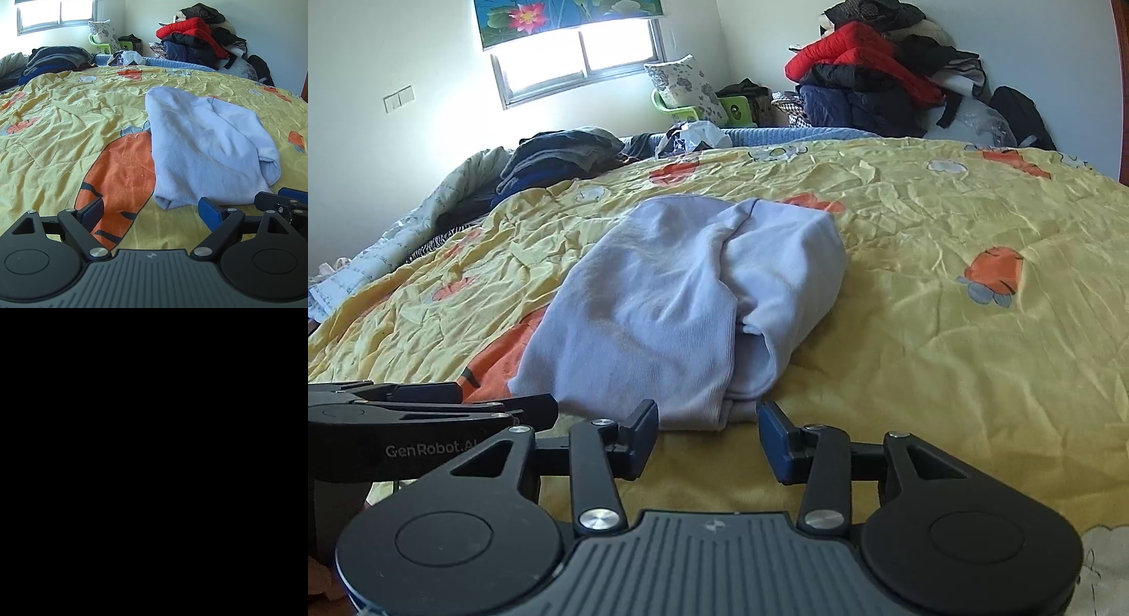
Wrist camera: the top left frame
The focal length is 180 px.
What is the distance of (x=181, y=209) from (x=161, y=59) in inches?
32.22

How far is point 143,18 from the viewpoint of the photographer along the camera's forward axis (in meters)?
2.05

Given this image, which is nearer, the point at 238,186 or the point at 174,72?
the point at 238,186

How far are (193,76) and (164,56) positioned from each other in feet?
3.44

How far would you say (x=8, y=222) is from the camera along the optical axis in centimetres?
12.9

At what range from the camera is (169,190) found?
15.8 cm

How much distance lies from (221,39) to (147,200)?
1750mm

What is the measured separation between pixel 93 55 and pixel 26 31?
1250 mm

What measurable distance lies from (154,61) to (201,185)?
0.81 m

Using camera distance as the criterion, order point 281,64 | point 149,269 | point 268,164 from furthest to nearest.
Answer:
point 281,64 > point 268,164 > point 149,269

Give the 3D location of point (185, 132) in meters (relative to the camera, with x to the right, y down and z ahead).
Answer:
(0.040, -0.028, 0.225)

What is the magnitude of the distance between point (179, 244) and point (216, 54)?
1708mm

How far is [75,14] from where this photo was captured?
5.232 ft

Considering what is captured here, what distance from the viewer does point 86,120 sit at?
0.30m

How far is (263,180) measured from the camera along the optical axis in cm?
18.0

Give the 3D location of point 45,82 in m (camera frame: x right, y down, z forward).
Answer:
(-0.350, -0.232, 0.464)

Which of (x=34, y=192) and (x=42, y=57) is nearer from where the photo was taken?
(x=34, y=192)

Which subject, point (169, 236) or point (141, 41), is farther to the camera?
point (141, 41)

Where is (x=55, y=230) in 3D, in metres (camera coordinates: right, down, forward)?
(-0.054, 0.042, 0.081)

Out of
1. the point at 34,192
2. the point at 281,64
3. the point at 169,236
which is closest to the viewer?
the point at 169,236

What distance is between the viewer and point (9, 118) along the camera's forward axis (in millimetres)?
294

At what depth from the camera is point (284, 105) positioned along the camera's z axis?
0.47 m

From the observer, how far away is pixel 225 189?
0.17m
